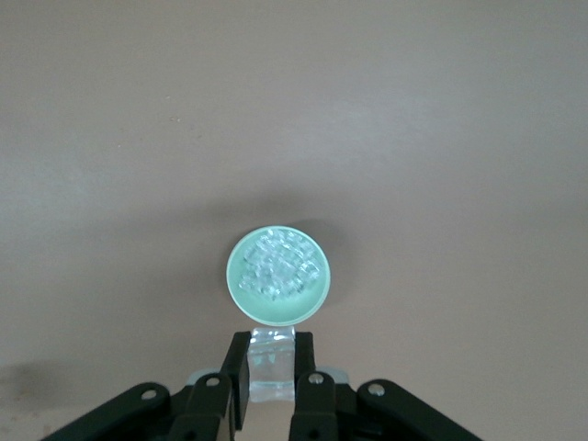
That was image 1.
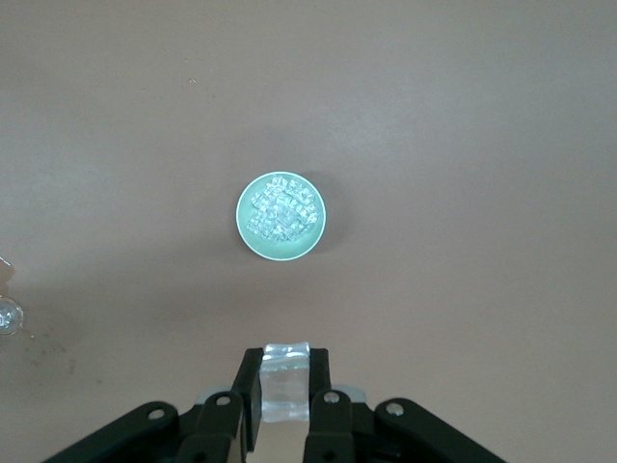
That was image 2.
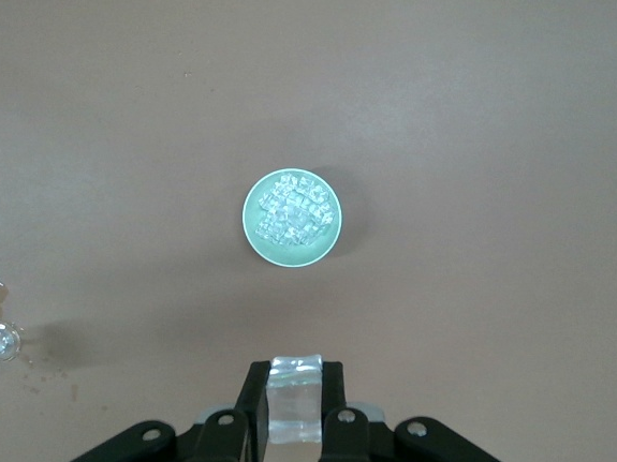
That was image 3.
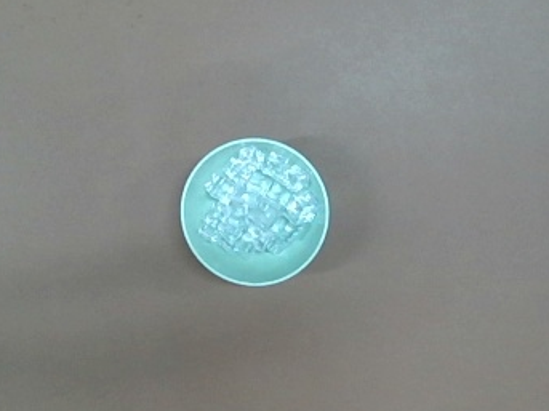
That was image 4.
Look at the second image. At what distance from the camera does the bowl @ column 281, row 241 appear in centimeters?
59.1 cm.
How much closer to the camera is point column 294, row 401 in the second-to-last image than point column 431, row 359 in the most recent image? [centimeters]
47.4 cm.
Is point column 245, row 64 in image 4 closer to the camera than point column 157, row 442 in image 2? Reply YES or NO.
NO.
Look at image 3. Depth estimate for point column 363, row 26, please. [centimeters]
56.9 cm.
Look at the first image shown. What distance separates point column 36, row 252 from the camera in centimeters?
52.2 cm.
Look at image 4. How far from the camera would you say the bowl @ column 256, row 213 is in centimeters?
58.7 cm.
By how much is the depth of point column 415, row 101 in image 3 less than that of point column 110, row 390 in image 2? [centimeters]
8.9 cm.
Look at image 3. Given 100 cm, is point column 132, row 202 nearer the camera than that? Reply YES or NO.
YES.
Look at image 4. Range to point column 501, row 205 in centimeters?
59.8 cm.
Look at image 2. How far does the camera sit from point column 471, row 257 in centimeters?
61.7 cm.
